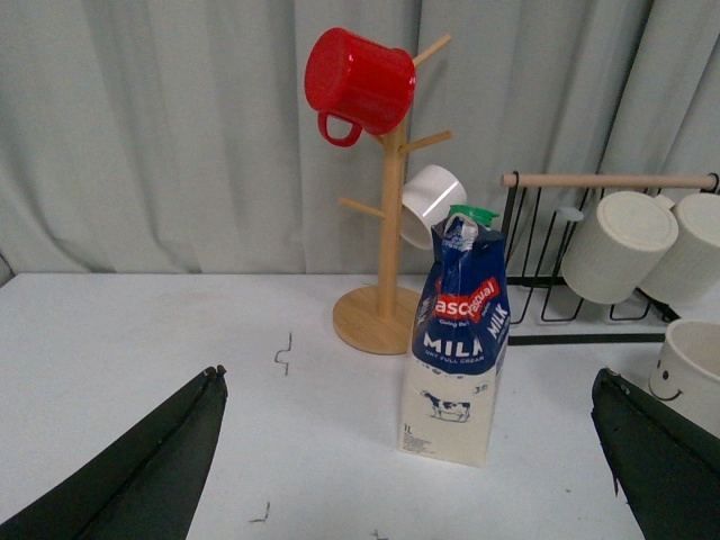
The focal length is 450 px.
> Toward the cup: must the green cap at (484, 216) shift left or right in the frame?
Left.
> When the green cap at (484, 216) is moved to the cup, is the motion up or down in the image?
Up.
